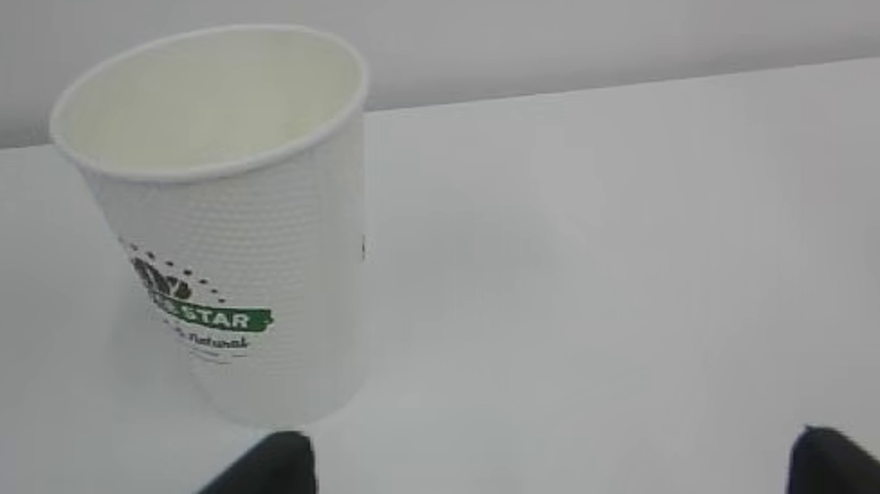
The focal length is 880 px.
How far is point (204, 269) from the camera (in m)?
0.251
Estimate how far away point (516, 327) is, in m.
0.345
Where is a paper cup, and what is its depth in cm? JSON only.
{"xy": [231, 220], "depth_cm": 23.9}
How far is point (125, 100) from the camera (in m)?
0.274
